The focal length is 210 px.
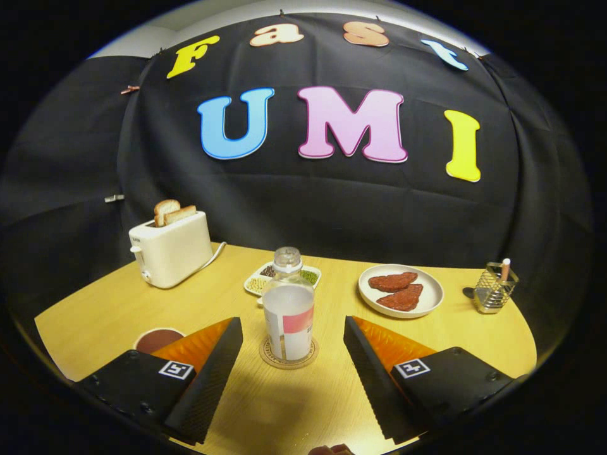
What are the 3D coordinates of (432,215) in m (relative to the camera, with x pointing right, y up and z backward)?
(0.421, 0.048, -0.585)

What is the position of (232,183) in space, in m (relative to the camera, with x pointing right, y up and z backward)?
(-0.248, 0.179, -0.683)

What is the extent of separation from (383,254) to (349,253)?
11.6 centimetres

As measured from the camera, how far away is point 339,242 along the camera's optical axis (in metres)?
0.674

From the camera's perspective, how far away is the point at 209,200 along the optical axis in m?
0.721

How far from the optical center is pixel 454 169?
0.523m

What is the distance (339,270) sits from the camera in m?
0.484

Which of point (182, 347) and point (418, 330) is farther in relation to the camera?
point (418, 330)

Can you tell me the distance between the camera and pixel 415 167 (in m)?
0.553

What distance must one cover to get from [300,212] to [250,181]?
208mm

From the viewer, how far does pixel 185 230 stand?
1.498 feet

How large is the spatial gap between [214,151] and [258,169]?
200mm

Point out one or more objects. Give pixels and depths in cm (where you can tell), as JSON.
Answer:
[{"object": "wire holder", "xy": [492, 292]}, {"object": "wooden table", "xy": [456, 335], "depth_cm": 24.8}, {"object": "white plate", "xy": [430, 297], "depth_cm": 36.0}, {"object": "round coaster", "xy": [289, 361], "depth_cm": 22.7}, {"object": "cream toaster", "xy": [172, 251], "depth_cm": 41.8}, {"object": "small divided tray", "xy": [261, 279]}]

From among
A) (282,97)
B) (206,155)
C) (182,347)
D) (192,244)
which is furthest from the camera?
(206,155)

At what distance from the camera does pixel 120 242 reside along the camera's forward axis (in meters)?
0.811

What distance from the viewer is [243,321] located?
1.061 ft

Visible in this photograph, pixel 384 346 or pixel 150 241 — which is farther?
pixel 150 241

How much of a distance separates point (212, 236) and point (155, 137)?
0.613m
